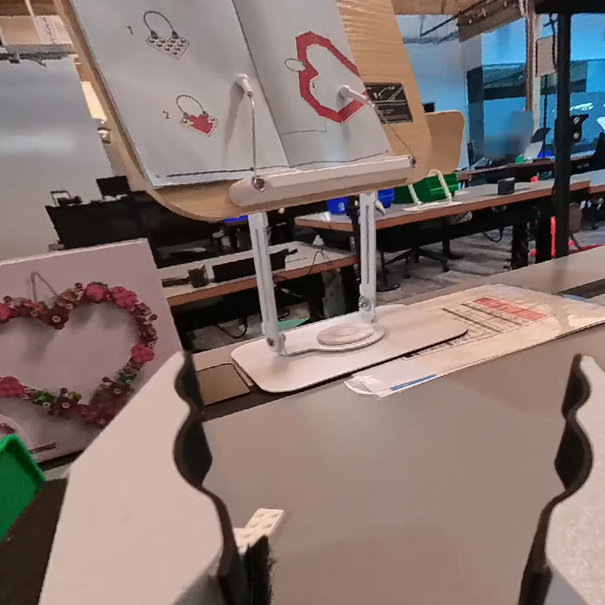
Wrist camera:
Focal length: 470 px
I'd like the distance from the camera to the small white plate seen at x=261, y=526.
roughly 24.1 centimeters
Estimate how far from the lens the spot at pixel x=454, y=120 is.
roughly 193.7 centimeters
Checking: how far is the spot at pixel x=276, y=535 from the small white plate seen at x=261, y=526?
roughly 1.1 centimeters
Give me the depth of the spot at pixel x=276, y=535.
roughly 23.5 centimeters
